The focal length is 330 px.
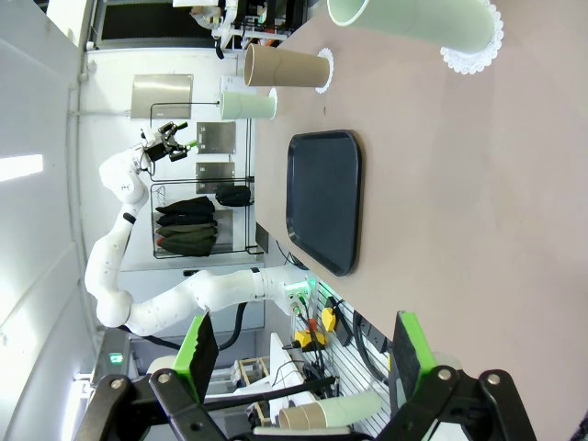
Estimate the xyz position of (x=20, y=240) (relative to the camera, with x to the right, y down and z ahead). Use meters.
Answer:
(-2.379, 0.062, 2.181)

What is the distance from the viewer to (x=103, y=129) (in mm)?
3710

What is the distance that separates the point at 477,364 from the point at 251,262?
4342 mm

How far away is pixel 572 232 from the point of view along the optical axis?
211 millimetres

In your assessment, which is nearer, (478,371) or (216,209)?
(478,371)

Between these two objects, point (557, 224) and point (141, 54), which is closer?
point (557, 224)

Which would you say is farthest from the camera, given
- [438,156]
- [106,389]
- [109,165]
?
[109,165]

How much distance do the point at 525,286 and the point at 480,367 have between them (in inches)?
4.35

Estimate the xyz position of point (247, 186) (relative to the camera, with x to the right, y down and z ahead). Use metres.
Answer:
(-0.641, -0.631, 4.418)

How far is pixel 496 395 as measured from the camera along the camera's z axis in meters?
0.081

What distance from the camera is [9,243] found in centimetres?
197.5

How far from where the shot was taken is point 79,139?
3621 mm

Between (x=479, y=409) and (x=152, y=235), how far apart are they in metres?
4.582

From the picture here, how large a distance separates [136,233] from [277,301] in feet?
12.065

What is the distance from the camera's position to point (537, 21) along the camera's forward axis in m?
0.203

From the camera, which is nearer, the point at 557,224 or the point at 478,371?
the point at 557,224

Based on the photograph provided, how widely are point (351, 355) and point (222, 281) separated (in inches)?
17.51

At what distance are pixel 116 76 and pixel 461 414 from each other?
4767 mm

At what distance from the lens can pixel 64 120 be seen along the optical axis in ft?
10.360

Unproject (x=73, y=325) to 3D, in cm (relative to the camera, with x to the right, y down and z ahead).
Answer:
(-272.1, 113.9, 335.1)

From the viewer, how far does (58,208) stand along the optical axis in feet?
10.324

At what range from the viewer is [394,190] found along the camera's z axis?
1.496 ft

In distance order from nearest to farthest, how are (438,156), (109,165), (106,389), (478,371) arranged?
(106,389) < (478,371) < (438,156) < (109,165)
